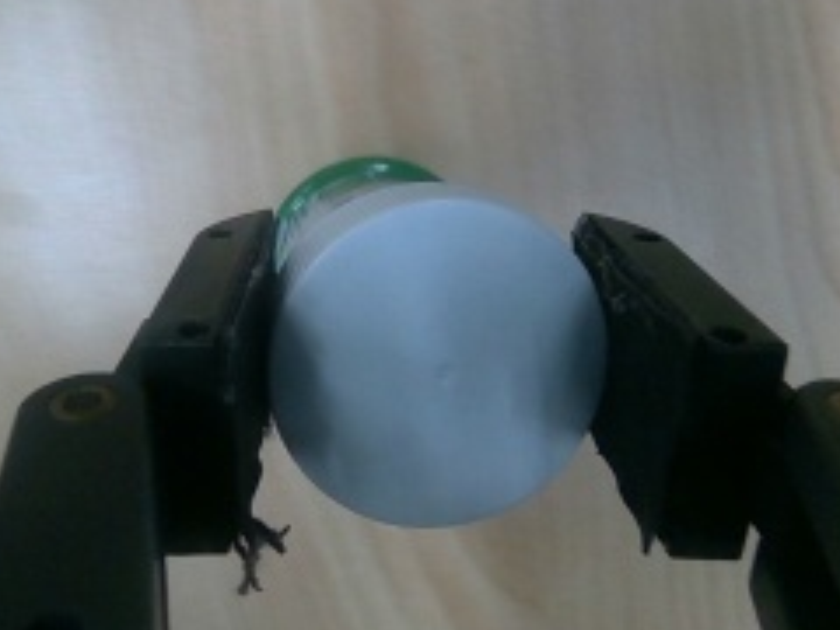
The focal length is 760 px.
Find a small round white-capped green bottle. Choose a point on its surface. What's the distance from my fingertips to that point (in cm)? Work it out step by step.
Where the fingertips would meet: pixel (409, 285), depth ≈ 11.2 cm
Small round white-capped green bottle: pixel (432, 376), depth ≈ 8.5 cm
Ahead = object depth - fingertip depth = 8.5 - 11.2 = -2.7 cm
Right of the fingertips ≈ 0.0 cm
Down from the fingertips ≈ 0.9 cm
Straight-line distance = sqrt(ahead^2 + right^2 + down^2) = sqrt((-2.7)^2 + 0.0^2 + 0.9^2) = 2.8 cm
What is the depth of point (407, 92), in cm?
17.8
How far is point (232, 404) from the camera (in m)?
0.074
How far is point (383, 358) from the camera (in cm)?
8.4
